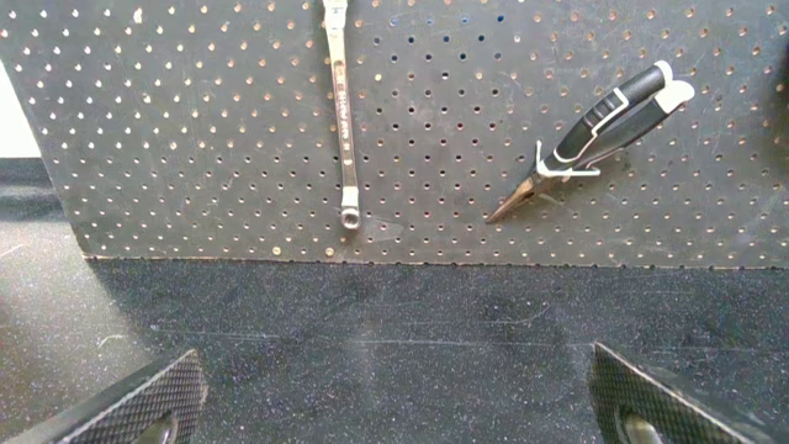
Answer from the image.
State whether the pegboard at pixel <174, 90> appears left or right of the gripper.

left

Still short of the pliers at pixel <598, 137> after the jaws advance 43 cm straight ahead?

nope

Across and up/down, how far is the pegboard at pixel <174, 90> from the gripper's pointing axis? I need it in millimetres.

left by 193 mm and up by 25 mm

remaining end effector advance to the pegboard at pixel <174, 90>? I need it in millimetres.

262 mm

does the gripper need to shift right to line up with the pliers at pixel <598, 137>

yep

